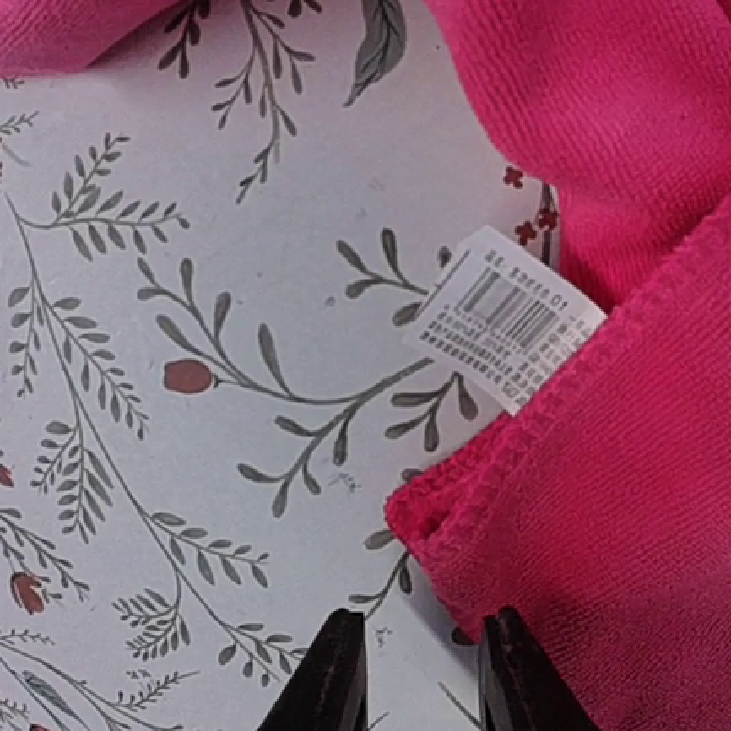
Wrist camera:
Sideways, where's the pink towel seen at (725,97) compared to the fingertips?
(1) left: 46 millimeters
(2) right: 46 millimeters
2
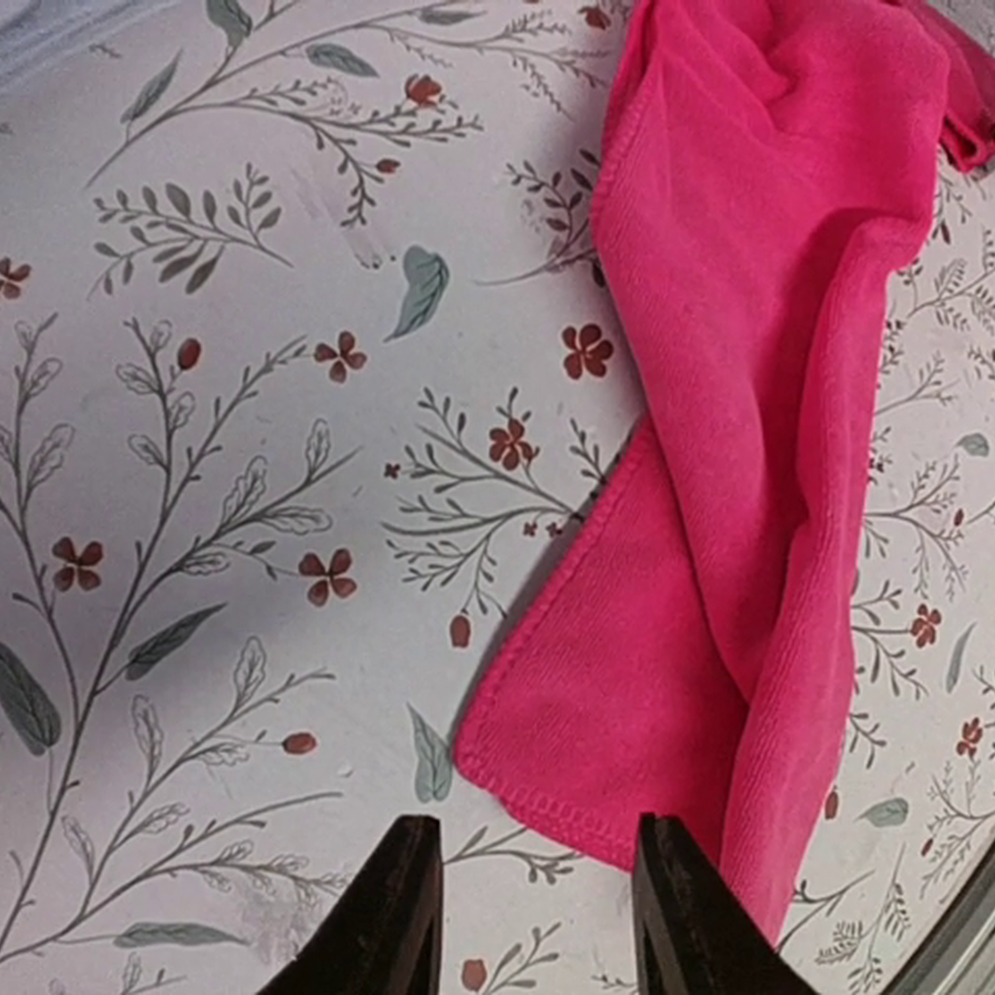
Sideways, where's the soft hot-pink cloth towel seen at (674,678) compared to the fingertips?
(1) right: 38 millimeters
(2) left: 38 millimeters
1
